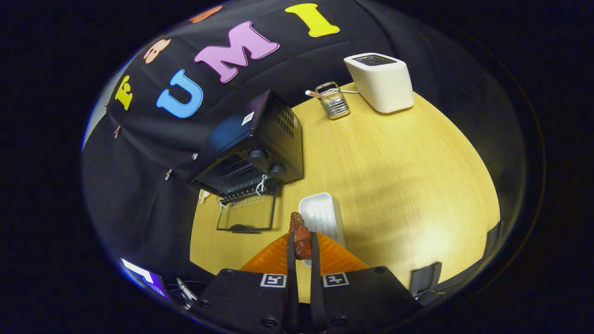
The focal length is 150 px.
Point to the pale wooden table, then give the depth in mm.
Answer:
(395, 176), 263 mm

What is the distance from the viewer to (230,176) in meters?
0.516

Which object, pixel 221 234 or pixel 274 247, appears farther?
pixel 221 234

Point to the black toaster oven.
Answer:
[260,144]

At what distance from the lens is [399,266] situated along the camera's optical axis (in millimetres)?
161

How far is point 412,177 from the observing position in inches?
9.41

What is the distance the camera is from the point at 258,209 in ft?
1.359

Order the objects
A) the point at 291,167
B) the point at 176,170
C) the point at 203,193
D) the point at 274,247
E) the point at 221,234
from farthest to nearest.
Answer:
the point at 176,170
the point at 203,193
the point at 221,234
the point at 291,167
the point at 274,247

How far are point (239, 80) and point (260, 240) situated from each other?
780mm

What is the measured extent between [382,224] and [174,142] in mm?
1215

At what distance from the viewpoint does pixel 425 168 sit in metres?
0.230

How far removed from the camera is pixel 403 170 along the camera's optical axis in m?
0.258

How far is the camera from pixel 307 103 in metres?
0.636

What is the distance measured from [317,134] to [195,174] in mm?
394

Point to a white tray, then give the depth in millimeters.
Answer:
(319, 213), 276 millimeters

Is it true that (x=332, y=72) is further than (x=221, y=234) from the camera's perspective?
Yes

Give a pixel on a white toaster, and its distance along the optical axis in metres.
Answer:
(383, 81), 0.235 metres

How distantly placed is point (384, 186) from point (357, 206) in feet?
0.231

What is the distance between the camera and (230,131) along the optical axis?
12.99 inches

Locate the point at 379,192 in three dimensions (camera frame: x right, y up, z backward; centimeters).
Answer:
(15.3, -4.2, -26.5)

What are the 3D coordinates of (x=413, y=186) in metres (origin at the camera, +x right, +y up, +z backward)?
(0.213, -0.029, -0.230)

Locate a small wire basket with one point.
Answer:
(333, 102)
